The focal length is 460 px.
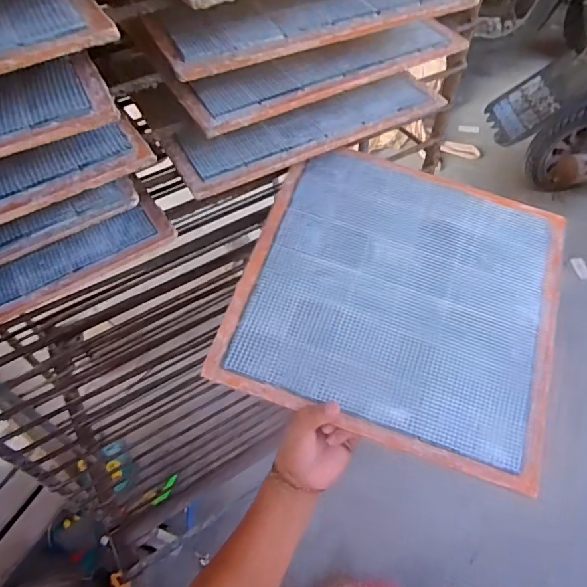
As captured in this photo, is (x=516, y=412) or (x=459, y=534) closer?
(x=516, y=412)

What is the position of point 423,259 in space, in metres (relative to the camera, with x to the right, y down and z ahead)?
(0.151, -0.040, 0.528)

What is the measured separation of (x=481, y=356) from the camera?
0.483m

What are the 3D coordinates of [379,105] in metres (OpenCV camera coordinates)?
(0.108, -0.236, 0.573)

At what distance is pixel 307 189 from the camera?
0.559 metres

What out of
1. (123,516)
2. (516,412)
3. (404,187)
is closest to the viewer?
(516,412)

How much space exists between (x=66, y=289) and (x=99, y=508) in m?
0.774

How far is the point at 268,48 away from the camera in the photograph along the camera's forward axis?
0.448m

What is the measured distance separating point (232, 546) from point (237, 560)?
0.014 meters

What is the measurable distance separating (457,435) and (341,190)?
305 mm

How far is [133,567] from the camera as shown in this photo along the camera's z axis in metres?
1.061

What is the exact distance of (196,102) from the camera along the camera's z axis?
496 millimetres

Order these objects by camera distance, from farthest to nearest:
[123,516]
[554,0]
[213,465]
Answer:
[554,0]
[213,465]
[123,516]

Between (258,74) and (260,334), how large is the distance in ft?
0.958

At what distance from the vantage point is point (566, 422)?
6.053 ft

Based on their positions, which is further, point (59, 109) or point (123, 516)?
point (123, 516)

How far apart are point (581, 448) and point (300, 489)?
171.7cm

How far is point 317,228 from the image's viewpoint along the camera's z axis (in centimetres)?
53.7

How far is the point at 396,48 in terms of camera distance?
54.1cm

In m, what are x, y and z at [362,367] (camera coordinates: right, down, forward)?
(0.071, 0.077, 0.472)

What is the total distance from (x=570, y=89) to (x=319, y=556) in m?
1.827

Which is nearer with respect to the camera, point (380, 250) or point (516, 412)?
point (516, 412)

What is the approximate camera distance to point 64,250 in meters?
0.530
